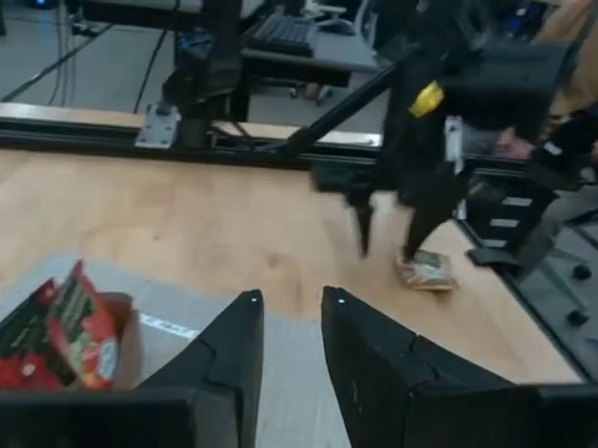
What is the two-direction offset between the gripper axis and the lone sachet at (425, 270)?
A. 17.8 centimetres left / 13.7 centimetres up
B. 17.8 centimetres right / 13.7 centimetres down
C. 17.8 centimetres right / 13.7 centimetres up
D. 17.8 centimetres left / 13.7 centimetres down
B. 17.8 centimetres right / 13.7 centimetres down
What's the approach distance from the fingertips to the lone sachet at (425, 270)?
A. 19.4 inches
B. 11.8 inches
B. 11.8 inches
